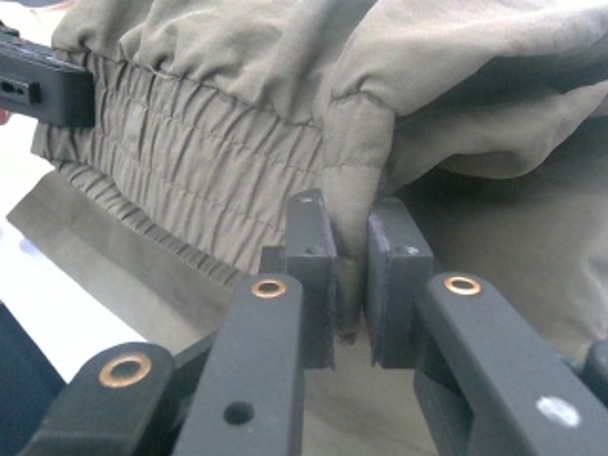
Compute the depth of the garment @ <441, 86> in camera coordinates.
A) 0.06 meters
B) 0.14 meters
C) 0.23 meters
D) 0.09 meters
D
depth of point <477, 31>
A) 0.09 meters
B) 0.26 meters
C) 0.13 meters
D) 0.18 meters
A
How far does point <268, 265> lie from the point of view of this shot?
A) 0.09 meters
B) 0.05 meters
A
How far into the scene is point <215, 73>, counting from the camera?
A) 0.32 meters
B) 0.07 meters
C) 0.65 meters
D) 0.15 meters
D
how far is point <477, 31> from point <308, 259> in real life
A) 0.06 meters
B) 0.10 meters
A
